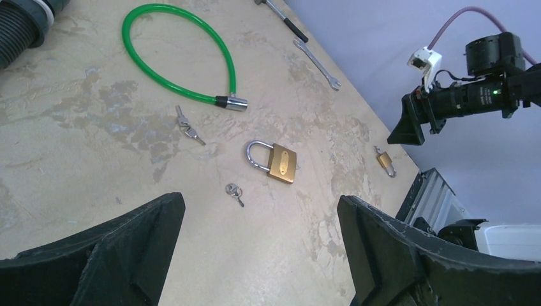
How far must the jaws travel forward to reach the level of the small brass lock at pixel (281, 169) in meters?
0.234m
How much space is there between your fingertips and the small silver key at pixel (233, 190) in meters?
0.312m
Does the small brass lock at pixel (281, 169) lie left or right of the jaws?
right
